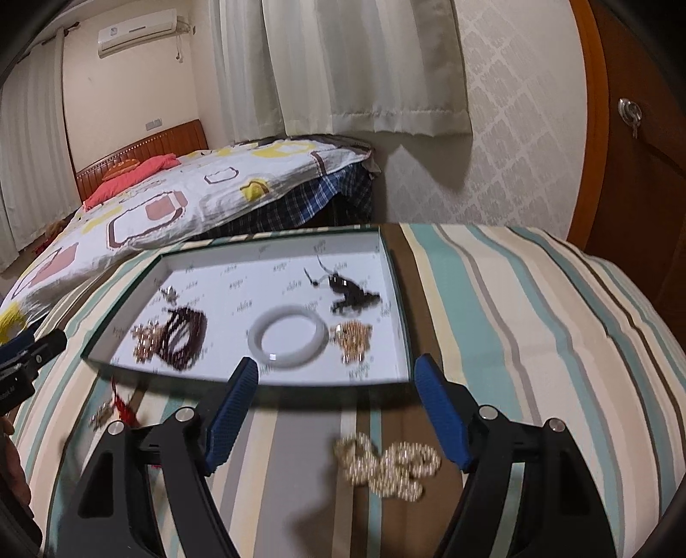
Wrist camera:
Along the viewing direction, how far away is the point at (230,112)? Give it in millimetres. 1225 mm
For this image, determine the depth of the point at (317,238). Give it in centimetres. 32.3 cm
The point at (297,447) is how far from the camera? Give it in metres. 0.154 m
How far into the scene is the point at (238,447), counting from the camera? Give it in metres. 0.155 m
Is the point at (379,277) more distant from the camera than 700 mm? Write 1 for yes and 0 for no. 0
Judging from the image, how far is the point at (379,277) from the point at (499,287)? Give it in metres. 0.139 m
